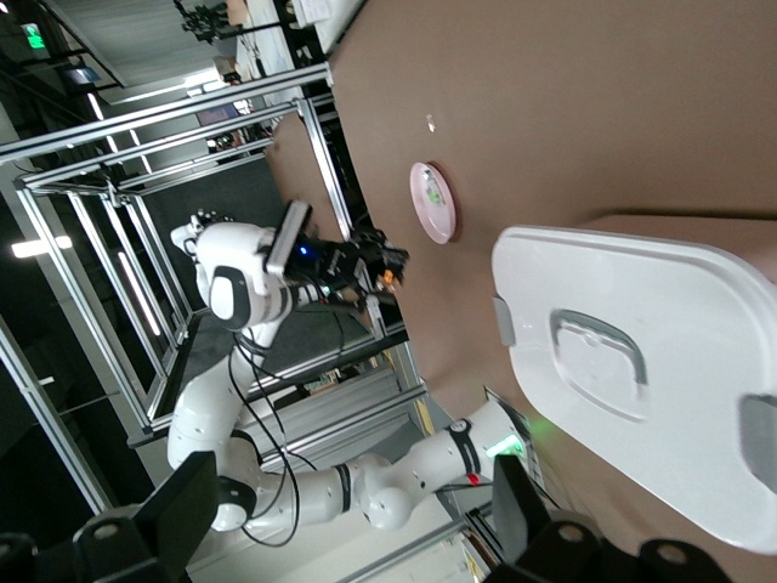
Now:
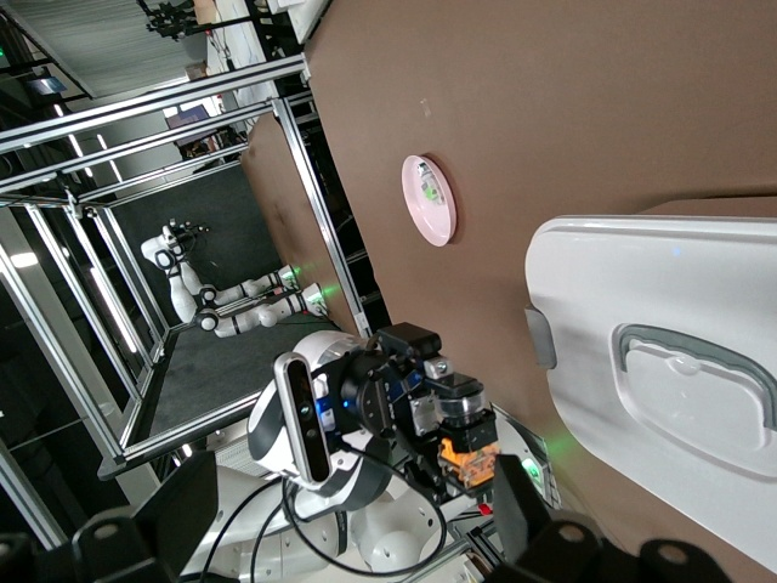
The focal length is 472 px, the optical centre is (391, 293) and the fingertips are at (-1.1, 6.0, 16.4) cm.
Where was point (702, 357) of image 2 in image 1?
[600, 333]
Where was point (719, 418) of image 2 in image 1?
[612, 378]
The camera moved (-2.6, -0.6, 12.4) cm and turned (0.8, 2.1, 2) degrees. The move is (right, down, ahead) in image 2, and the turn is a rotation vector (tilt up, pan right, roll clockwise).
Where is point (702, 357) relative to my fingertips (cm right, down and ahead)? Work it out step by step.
Same point in image 1: (600, 333)
Lens distortion: small
With the camera's turn undone = (600, 333) rotated by (-0.8, -2.1, -2) degrees = (581, 332)
Shift in x = 581 − 702 = -121 px
Pixels from centre = 581 − 391 = 190 px
Depth = (focal length × move right − pixels from centre × move ahead) ÷ shift = (472 × (-2.6) − 190 × 12.4) ÷ (-121) = (-1227.2 − 2356) ÷ (-121) = -3583.2 ÷ (-121) = 29.6 cm
Right of the camera ≈ 19.7 cm
Down from the camera ≈ 4.1 cm
From the fingertips = (right, down, depth) − fingertips = (19.7, 4.1, 29.6) − (-1.1, 6.0, 16.4) = (20.8, -1.9, 13.2) cm
Between the fingers? no
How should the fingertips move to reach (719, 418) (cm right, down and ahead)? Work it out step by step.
Same point in image 1: (612, 378)
Lens distortion: small
With the camera's turn undone = (612, 378) rotated by (-0.8, -2.1, -2) degrees = (595, 376)
Shift in x = 595 − 719 = -124 px
Pixels from centre = 595 − 391 = 204 px
Depth = (focal length × move right − pixels from centre × move ahead) ÷ shift = (472 × (-2.6) − 204 × 12.4) ÷ (-124) = (-1227.2 − 2529.6) ÷ (-124) = -3756.8 ÷ (-124) = 30.3 cm
Right of the camera ≈ 21.3 cm
Down from the camera ≈ 8.1 cm
From the fingertips = (right, down, depth) − fingertips = (21.3, 8.1, 30.3) − (-1.1, 6.0, 16.4) = (22.4, 2.1, 13.9) cm
Between the fingers? no
